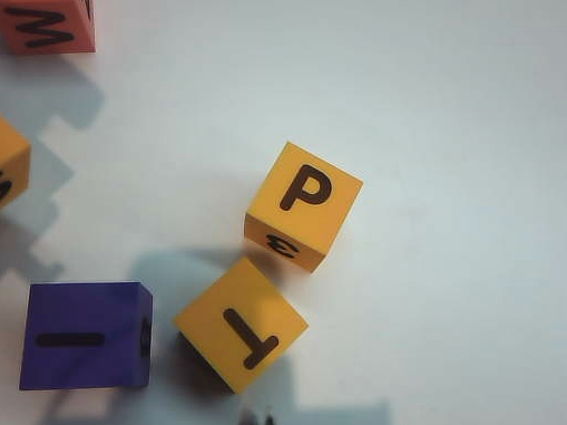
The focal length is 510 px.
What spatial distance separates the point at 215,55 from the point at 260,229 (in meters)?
0.142

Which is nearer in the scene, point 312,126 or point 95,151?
point 95,151

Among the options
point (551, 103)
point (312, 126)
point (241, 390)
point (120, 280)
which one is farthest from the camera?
point (551, 103)

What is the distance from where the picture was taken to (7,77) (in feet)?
1.111

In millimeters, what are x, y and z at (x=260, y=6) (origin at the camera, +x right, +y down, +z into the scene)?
(-17, -150, 377)

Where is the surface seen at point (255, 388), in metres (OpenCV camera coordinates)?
(-0.016, 0.104, 0.296)

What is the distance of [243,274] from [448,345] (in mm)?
145

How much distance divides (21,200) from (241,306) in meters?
0.156

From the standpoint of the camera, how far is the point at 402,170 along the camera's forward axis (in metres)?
0.350

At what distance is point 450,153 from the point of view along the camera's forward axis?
0.358 m

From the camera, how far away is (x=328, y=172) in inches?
11.35

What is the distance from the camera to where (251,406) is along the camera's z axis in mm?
292

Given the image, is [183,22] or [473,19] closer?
[183,22]

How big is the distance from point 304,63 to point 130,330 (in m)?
0.221

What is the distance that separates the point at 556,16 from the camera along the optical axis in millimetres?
406

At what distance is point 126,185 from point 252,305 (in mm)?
123

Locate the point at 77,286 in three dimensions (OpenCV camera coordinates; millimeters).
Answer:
(-102, 37, 255)

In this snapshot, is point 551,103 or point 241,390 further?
point 551,103

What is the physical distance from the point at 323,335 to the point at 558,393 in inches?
6.15

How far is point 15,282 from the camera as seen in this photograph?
0.300m

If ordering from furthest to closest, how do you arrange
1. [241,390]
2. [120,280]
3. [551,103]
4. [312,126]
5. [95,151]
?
[551,103] → [312,126] → [95,151] → [120,280] → [241,390]

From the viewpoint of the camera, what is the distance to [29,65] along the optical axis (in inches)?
13.51

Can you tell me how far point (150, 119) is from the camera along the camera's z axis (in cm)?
34.1
